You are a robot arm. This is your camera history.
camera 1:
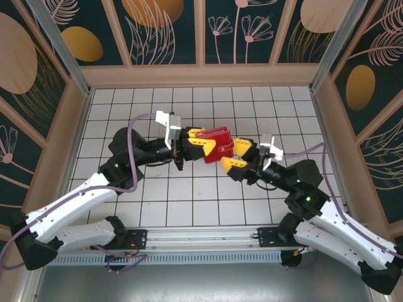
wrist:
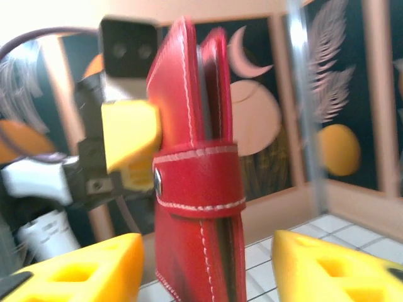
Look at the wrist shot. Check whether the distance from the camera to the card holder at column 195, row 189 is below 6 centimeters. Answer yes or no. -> No
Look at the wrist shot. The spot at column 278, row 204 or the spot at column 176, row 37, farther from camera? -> The spot at column 278, row 204
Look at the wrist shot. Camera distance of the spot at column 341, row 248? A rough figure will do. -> About 7 centimeters
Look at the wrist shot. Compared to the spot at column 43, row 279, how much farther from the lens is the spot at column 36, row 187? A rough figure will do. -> About 30 centimeters
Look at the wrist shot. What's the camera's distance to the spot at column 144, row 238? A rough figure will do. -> About 77 centimeters
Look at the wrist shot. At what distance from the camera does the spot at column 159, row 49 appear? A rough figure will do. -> About 19 centimeters
